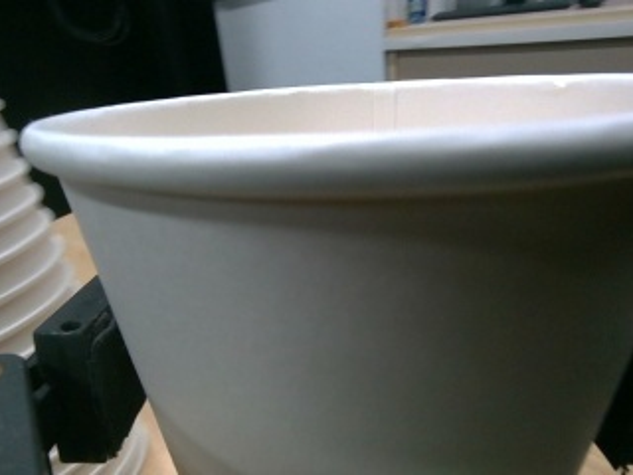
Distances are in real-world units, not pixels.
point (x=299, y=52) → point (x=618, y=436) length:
1.73 m
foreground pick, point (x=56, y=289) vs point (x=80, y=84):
point (x=56, y=289)
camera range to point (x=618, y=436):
0.07 m
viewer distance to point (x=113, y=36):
1.50 m
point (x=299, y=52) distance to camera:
1.63 m
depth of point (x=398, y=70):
1.49 m
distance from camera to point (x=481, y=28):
1.32 m
